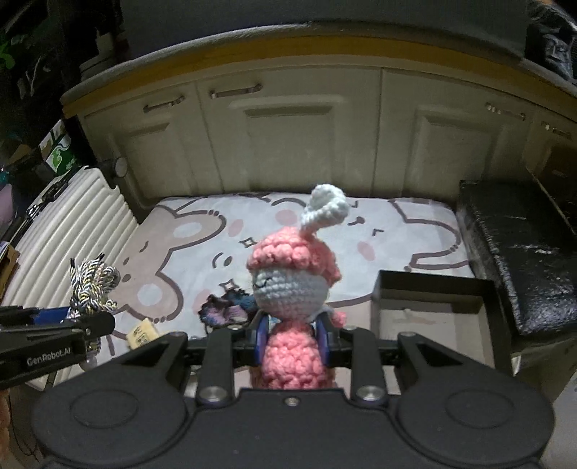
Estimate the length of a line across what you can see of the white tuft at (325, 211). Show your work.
Real span: about 2.0 cm
Edge pixels: (317, 230), (337, 187)
Span in pixels = sqrt((337 - 317)^2 + (230 - 187)^2) = 47 px
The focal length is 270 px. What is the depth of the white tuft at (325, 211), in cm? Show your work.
Distance from the camera = focal length * real span / span in pixels = 270 * 2.0 / 47 = 11.5 cm
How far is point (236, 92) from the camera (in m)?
0.431
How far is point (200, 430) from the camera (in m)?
0.043
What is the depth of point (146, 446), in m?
0.035
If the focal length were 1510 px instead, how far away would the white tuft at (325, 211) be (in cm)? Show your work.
Distance from the camera = focal length * real span / span in pixels = 1510 * 2.0 / 47 = 64.3 cm
